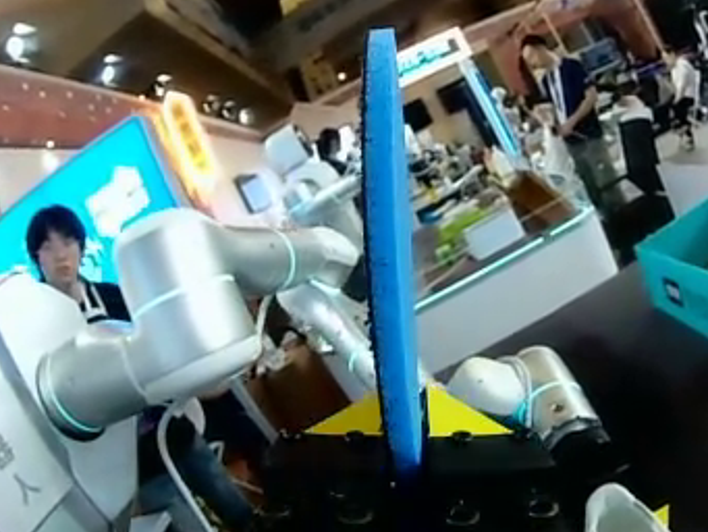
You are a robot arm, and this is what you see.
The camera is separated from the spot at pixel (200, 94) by 5.9 m.
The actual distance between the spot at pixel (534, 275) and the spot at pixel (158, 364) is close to 1.3 m.
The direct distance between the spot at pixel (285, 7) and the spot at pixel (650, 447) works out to 7.6 m.
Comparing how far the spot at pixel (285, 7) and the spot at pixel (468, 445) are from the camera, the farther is the spot at pixel (285, 7).
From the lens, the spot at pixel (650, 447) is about 0.5 m away.
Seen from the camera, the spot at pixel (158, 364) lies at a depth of 0.4 m.
